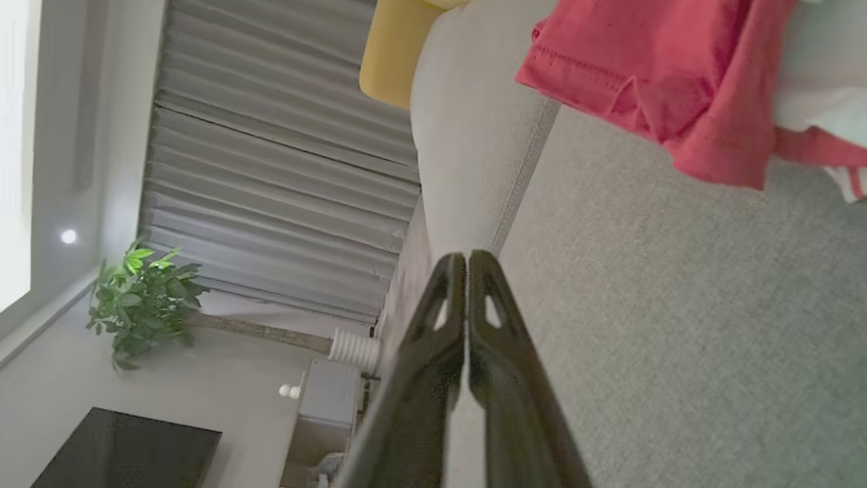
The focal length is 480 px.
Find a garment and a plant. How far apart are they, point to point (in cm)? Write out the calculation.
Garment: pixel (653, 56), depth ≈ 17.6 cm
Plant: pixel (146, 292), depth ≈ 303.6 cm
Offset across the image ≈ 214.1 cm
Depth offset = 303.6 - 17.6 = 286.0 cm
Distance = √(offset across the image² + depth offset²) = √(214.1² + 286.0²) = 357.3 cm
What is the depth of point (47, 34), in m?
2.529
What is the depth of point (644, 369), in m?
0.194
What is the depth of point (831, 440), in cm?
12.5
